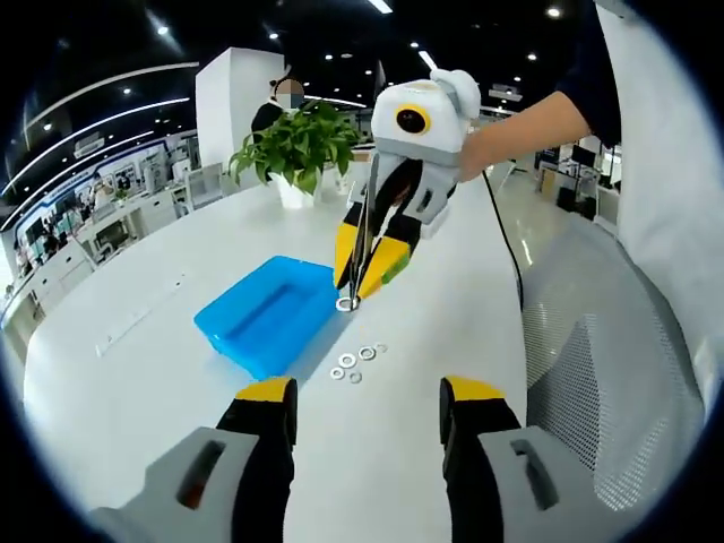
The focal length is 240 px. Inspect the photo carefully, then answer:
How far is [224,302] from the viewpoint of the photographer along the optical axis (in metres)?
0.27

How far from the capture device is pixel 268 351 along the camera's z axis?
0.20m

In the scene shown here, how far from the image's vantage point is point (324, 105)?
57.1 centimetres

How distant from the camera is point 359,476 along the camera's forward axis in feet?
0.46

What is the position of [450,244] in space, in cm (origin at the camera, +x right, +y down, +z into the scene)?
(17.8, -5.8, 48.4)

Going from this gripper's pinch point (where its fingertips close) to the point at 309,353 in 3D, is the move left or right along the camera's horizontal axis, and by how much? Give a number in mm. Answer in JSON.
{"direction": "left", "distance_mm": 69}

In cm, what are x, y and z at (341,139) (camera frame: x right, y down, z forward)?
(-7.1, -36.4, 58.3)

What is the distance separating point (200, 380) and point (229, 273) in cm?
24.4

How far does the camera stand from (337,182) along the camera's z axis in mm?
809

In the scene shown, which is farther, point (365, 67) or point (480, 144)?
point (365, 67)

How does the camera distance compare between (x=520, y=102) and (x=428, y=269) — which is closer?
(x=428, y=269)

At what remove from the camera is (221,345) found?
207 millimetres

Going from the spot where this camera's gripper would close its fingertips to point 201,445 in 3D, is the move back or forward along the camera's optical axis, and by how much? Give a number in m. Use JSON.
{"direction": "back", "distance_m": 0.071}

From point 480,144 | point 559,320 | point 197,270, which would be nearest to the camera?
point 480,144

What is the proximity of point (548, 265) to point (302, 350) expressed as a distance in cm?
38.4

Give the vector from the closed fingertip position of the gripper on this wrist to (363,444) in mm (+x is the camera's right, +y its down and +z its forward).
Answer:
(-6, 90, 52)

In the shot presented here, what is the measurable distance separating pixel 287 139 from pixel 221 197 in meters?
2.17

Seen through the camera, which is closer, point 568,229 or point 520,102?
point 568,229

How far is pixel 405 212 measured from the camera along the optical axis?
17.3cm

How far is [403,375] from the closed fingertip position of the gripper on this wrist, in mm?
130

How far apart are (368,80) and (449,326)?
560.2 centimetres

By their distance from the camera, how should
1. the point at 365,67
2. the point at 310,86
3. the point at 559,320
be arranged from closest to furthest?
the point at 559,320
the point at 365,67
the point at 310,86

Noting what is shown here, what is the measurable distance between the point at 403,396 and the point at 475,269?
27.8cm

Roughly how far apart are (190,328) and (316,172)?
502 mm

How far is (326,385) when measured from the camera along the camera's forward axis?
0.728ft

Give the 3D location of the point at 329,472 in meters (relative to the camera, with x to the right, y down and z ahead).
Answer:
(-0.031, 0.164, 0.144)

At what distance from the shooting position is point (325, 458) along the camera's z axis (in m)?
0.15
